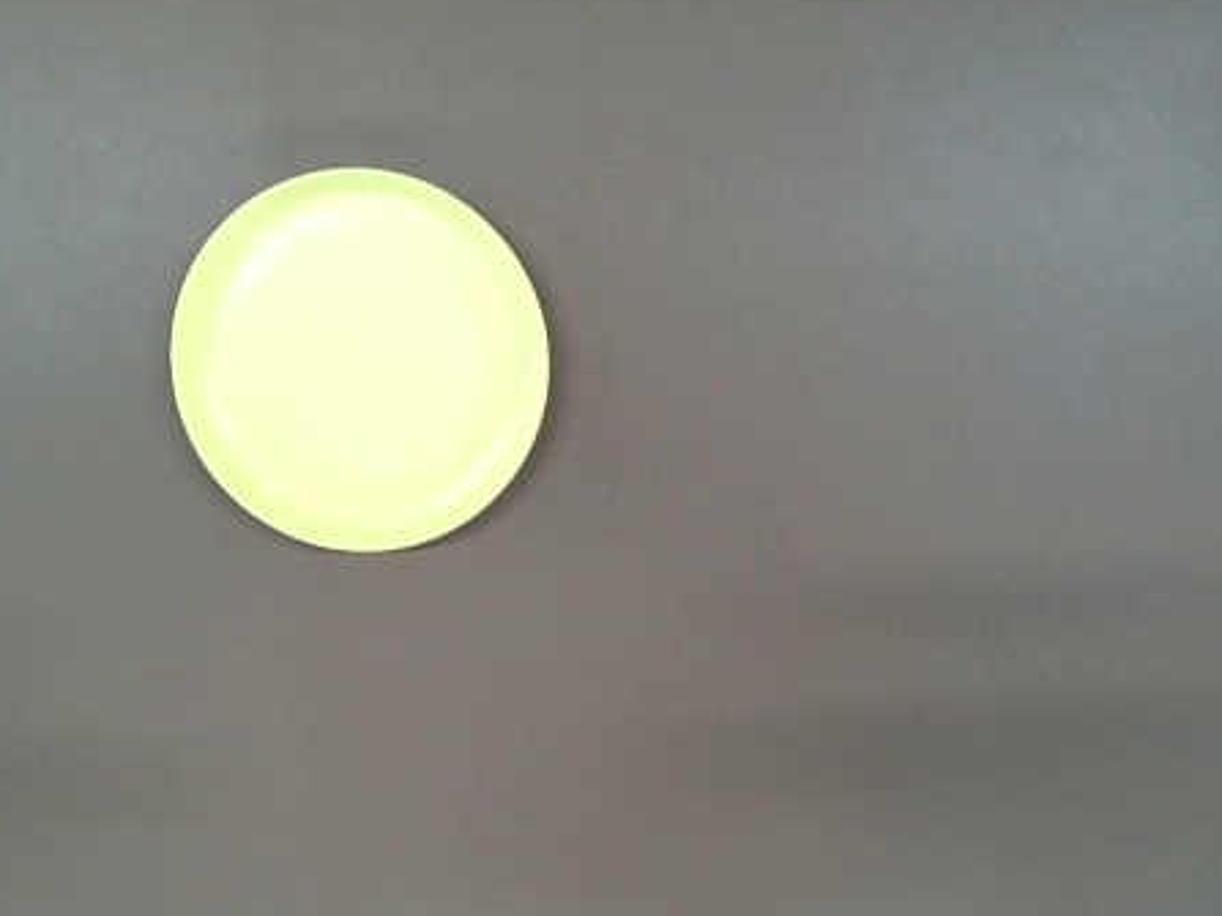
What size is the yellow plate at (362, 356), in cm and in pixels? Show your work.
Real size ≈ 18.8 cm
Opposite edges: (222, 222), (497, 497)
Size in pixels = √((497 - 222)² + (497 - 222)²) = 389 px
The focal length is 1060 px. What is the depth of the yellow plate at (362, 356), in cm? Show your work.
Distance = focal length · real size / size in pixels = 1060 · 18.8 / 389 = 51.2 cm
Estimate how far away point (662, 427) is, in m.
0.547
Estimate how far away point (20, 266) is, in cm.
52.3
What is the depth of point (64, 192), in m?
0.516
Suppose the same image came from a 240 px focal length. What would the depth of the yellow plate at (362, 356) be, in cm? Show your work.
Distance = focal length · real size / size in pixels = 240 · 18.8 / 389 = 11.6 cm
